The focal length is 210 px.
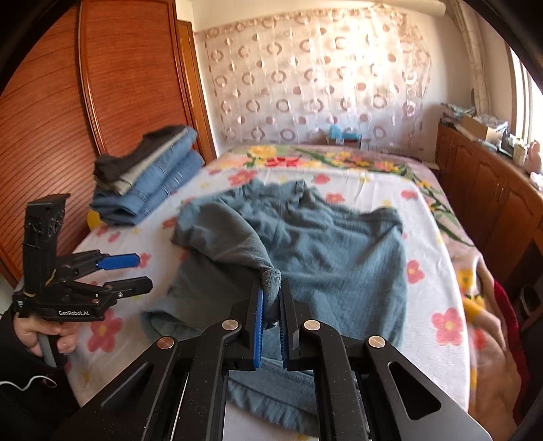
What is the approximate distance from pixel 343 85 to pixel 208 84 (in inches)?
63.88

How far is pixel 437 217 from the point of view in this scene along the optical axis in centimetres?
72.7

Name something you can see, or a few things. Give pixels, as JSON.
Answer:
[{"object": "grey-blue pants", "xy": [326, 244]}]

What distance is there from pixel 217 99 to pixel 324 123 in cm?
136.3

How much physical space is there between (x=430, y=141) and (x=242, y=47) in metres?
2.44

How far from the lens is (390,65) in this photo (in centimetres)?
153.3

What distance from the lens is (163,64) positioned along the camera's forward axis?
0.99 meters

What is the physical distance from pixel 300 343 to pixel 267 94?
105.12 inches

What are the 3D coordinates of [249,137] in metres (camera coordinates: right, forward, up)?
(-0.223, 2.597, 1.229)

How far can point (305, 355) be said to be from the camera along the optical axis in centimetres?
7.8

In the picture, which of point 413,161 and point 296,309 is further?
point 413,161

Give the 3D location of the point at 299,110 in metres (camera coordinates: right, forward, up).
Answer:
(0.367, 2.218, 1.416)

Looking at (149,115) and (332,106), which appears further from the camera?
(332,106)

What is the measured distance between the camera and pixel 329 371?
0.206 ft

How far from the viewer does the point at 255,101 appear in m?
2.26

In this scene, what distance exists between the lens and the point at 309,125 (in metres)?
2.30

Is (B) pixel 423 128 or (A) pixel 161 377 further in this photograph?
(B) pixel 423 128

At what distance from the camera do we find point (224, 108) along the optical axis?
2.40 meters
